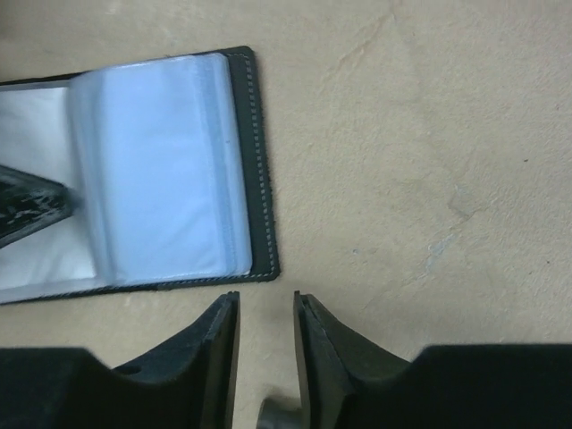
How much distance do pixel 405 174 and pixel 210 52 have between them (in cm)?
10.2

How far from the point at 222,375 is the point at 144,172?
0.093m

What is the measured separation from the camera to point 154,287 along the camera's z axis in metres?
0.181

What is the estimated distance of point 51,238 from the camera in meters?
0.182

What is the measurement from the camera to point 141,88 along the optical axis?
164 millimetres

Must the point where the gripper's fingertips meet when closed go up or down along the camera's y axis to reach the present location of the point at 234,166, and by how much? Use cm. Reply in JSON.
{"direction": "up", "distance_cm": 4.9}

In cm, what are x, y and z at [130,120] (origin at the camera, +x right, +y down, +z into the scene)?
(-6.8, -4.1, 16.6)

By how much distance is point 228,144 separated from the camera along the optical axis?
6.58 inches

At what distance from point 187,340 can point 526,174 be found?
0.522 feet

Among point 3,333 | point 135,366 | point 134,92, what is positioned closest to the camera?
point 135,366

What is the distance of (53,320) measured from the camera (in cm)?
18.8

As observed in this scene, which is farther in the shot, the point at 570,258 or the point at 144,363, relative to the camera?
the point at 570,258

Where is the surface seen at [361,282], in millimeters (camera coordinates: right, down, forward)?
(35, 32, 180)

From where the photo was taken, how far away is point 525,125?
6.72 inches

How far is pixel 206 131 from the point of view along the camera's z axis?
166mm

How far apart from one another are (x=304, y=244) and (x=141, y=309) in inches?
3.35

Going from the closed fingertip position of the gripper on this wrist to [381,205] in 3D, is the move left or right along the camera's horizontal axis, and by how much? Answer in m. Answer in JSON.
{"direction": "right", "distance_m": 0.050}

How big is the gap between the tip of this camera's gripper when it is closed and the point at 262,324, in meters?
0.043

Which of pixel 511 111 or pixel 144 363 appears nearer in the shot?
pixel 144 363

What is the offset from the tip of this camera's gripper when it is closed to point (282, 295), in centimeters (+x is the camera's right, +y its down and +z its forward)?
(0.5, 1.0, 3.4)

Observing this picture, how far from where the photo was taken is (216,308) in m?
0.124

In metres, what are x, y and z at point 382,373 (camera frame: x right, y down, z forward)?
(0.017, 0.029, 0.070)

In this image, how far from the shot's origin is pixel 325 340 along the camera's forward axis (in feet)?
0.328

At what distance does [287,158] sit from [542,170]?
4.40 inches

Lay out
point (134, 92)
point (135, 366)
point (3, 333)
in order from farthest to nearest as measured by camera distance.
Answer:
point (3, 333)
point (134, 92)
point (135, 366)

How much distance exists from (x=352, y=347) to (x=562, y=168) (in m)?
0.142

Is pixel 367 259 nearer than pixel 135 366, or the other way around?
pixel 135 366
